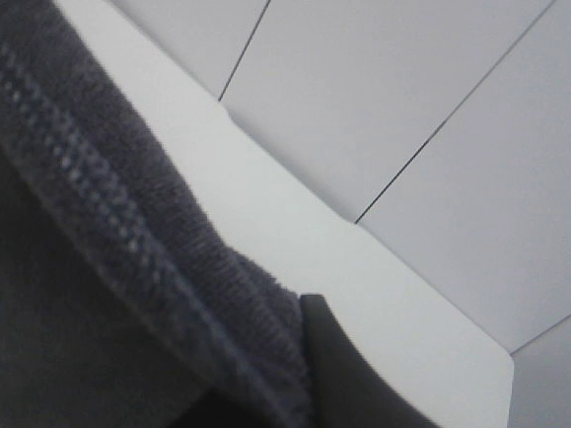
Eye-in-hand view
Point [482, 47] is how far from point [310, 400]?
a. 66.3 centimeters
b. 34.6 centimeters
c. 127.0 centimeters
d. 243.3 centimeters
a
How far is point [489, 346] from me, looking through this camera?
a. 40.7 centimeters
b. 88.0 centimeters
b
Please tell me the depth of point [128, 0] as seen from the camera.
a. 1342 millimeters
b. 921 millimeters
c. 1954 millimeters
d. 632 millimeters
b
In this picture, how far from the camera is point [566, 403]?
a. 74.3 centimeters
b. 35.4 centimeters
a
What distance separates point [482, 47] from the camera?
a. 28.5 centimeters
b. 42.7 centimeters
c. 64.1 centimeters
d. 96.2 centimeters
c
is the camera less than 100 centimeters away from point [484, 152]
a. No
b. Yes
b
